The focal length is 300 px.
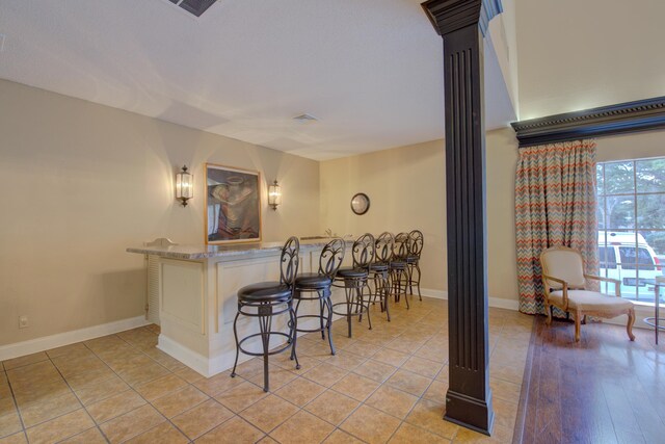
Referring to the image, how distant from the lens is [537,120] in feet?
12.1

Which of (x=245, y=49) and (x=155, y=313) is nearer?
(x=245, y=49)

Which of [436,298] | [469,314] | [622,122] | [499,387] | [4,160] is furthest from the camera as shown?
[436,298]

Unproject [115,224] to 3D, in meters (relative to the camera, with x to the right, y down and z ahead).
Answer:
(-2.49, 0.02, 3.43)

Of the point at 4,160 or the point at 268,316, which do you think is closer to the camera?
the point at 268,316

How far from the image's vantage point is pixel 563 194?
146 inches

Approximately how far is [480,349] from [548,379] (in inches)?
42.9

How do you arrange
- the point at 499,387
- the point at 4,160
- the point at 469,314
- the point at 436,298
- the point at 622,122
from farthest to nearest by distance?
the point at 436,298, the point at 622,122, the point at 4,160, the point at 499,387, the point at 469,314

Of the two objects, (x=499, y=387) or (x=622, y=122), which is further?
(x=622, y=122)

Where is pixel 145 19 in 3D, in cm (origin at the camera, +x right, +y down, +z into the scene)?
(-125, -136, 199)

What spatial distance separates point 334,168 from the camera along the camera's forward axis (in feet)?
19.9

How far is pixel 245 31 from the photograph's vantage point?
7.02 feet

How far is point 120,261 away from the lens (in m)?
3.49

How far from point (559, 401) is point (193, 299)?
2.79 meters

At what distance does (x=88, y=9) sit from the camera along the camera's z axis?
191cm

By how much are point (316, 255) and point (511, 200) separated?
9.41 feet

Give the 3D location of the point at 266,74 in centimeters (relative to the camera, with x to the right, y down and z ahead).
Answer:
(-61, -135, 273)

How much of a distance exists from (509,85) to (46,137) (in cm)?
476

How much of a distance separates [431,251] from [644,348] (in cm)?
252

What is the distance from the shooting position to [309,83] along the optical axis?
2918mm

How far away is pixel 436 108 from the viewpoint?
3.57 m

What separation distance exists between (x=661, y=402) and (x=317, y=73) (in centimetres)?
355

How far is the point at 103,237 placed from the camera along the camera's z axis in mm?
3348
